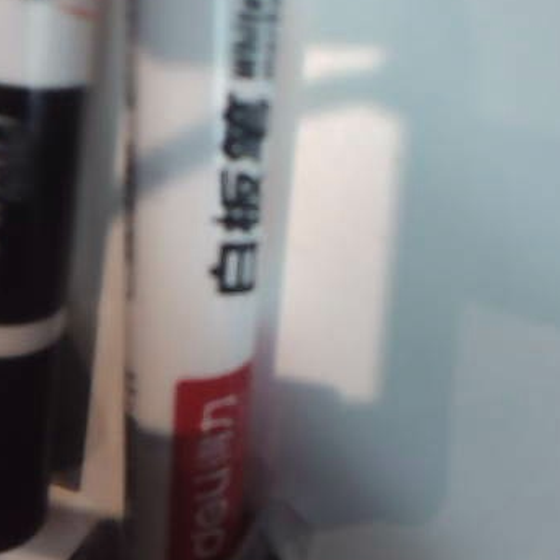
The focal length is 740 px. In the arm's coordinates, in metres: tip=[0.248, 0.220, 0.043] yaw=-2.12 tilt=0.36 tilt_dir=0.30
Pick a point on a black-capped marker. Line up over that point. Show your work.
Black-capped marker: pixel (12, 254)
Spot straight below the gripper: (182, 521)
Gap right in the image: about -0.015 m
Gap up in the image: about 0.038 m
Image right, in the arm's axes = (cos(yaw), sin(yaw)) = (cos(-2.12), sin(-2.12)) = (-0.522, -0.853)
Image up, in the arm's axes = (-sin(yaw), cos(yaw)) = (0.853, -0.522)
Move = gap right * image right + gap up * image up = -0.015 * (-0.522, -0.853) + 0.038 * (0.853, -0.522) = (0.040, -0.007) m
New position = tip + move = (0.248, 0.220) + (0.040, -0.007) = (0.288, 0.213) m
Distance to move = sqrt(0.040^2 + (-0.007)^2) = 0.041 m
Lined up to begin with (within 0.02 m)? 0.041 >= 0.02, so no
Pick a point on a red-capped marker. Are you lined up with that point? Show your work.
Red-capped marker: pixel (202, 269)
Spot straight below the gripper: (182, 521)
Gap right in the image: about 0.006 m
Gap up in the image: about 0.039 m
Image right, in the arm's axes = (cos(yaw), sin(yaw)) = (cos(-2.12), sin(-2.12)) = (-0.522, -0.853)
Image up, in the arm's axes = (-sin(yaw), cos(yaw)) = (0.853, -0.522)
Move = gap right * image right + gap up * image up = 0.006 * (-0.522, -0.853) + 0.039 * (0.853, -0.522) = (0.030, -0.025) m
New position = tip + move = (0.248, 0.220) + (0.030, -0.025) = (0.278, 0.195) m
Distance to move = sqrt(0.030^2 + (-0.025)^2) = 0.039 m
Lined up (within 0.02 m)? 0.039 >= 0.02, so no
